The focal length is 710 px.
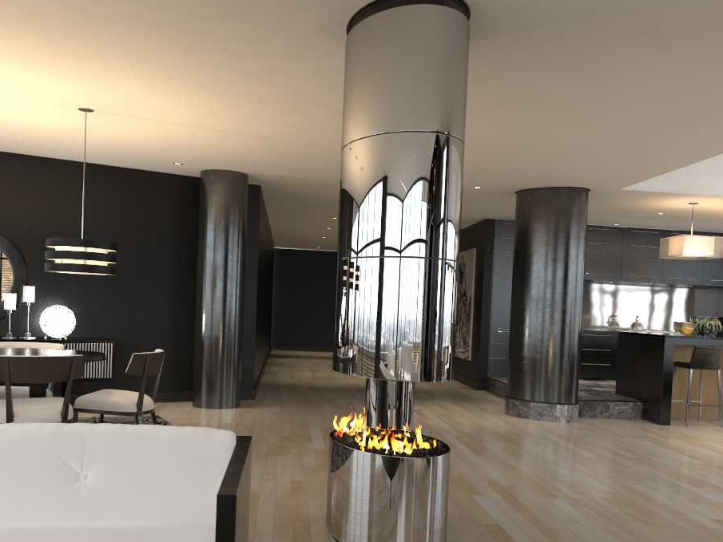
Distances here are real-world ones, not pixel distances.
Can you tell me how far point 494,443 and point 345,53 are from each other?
409 centimetres

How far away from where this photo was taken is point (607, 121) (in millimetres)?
5454

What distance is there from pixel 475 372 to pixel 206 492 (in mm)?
9331

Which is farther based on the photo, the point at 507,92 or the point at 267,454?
the point at 267,454

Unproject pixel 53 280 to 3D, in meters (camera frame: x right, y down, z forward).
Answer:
(-3.41, 0.11, 7.91)

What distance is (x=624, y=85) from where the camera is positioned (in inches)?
181

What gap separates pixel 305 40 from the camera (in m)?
4.13

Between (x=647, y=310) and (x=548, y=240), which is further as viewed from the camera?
(x=647, y=310)

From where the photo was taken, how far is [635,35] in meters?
3.81

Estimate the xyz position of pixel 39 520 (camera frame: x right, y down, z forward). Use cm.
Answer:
(-104, 80, 224)

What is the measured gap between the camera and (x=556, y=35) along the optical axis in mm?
3869

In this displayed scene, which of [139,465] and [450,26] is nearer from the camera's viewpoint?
[139,465]

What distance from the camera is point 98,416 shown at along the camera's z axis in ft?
23.8

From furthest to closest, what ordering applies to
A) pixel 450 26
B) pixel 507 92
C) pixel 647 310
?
pixel 647 310 → pixel 507 92 → pixel 450 26

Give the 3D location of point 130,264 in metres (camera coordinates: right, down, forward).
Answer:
(-2.68, -0.07, 8.31)

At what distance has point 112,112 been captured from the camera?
594 cm

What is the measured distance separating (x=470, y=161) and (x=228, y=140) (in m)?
2.36

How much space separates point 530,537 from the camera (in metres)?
3.78

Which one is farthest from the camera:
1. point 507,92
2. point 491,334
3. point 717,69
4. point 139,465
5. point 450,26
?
point 491,334

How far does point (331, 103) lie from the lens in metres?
5.34

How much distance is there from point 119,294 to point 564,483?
5.49m

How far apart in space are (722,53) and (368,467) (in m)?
2.99

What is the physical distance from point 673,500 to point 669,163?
3396 millimetres
